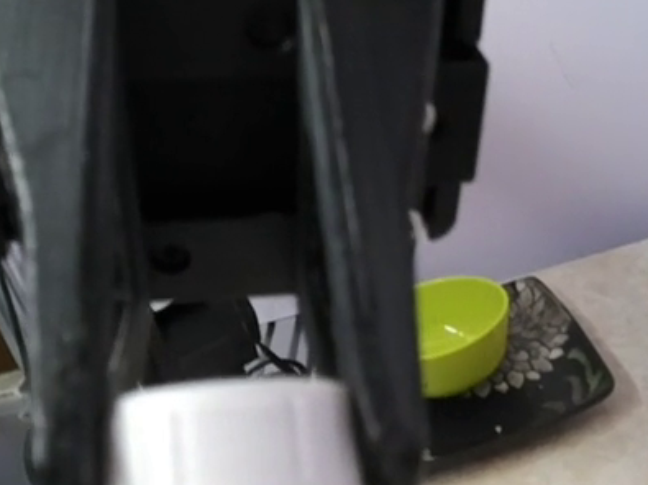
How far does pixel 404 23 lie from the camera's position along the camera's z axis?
0.115 meters

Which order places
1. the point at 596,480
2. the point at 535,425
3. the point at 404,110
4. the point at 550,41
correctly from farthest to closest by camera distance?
the point at 550,41
the point at 535,425
the point at 596,480
the point at 404,110

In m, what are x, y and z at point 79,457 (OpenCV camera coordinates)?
(-0.024, 0.022, 0.080)

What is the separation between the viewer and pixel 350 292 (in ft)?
0.306

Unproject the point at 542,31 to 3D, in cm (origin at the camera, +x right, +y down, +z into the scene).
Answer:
(19.0, -18.1, 70.4)

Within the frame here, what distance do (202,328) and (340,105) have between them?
446mm

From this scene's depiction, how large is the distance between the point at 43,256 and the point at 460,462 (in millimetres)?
468

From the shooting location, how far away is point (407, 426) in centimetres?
8.5

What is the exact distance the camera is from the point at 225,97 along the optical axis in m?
0.139

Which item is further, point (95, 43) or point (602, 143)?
point (602, 143)

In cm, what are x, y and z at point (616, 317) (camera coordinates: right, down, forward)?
(22.5, 5.7, 62.8)

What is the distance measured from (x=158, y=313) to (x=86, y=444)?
0.451 m

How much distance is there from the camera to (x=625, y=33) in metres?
0.701

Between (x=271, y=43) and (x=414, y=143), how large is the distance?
37 mm

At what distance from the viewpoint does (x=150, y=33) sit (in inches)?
4.98

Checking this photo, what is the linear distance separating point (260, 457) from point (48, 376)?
0.024m

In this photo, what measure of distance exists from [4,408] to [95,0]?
79.8 cm

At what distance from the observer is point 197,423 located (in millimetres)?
79

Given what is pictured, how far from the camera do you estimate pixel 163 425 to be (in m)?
0.080

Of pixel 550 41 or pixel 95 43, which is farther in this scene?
pixel 550 41

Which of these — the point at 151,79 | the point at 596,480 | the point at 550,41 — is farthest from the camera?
the point at 550,41

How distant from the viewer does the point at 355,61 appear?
0.110m

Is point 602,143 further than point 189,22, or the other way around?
point 602,143
